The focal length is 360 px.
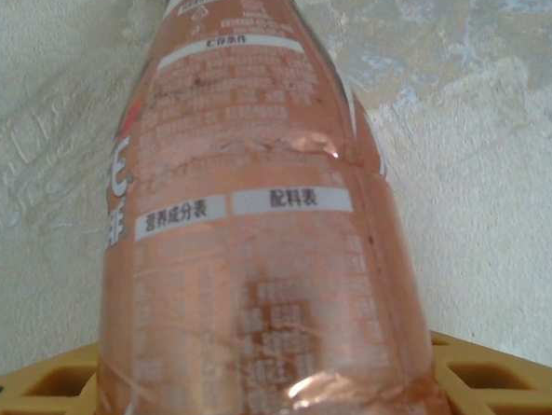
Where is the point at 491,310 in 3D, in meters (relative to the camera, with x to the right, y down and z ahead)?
(0.062, 0.030, 0.105)

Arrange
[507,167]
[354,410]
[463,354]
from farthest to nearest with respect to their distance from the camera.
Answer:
[507,167], [463,354], [354,410]

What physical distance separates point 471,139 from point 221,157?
0.313 feet

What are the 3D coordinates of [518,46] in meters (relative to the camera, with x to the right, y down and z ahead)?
(0.088, -0.058, 0.132)

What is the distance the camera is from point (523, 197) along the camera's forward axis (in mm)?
115

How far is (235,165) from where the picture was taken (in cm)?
6.0

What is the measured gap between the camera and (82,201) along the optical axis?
0.347 ft

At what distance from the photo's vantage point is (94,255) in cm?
10.2

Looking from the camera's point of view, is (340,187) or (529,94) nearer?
(340,187)

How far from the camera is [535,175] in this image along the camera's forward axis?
0.118 meters

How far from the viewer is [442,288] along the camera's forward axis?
106 mm

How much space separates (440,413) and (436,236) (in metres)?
0.062

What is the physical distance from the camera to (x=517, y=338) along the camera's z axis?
10.3cm

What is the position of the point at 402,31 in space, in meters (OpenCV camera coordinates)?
(0.045, -0.063, 0.131)

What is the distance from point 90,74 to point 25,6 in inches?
1.44

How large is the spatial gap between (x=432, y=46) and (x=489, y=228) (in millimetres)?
67

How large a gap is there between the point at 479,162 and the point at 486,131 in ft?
0.039

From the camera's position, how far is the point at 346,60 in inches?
4.94

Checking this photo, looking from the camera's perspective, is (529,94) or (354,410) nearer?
(354,410)

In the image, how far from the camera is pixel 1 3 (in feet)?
0.403

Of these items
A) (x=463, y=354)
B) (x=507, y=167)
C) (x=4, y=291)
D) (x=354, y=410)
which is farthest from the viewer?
(x=507, y=167)

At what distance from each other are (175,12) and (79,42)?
0.057 meters

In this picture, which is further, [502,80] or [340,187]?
[502,80]
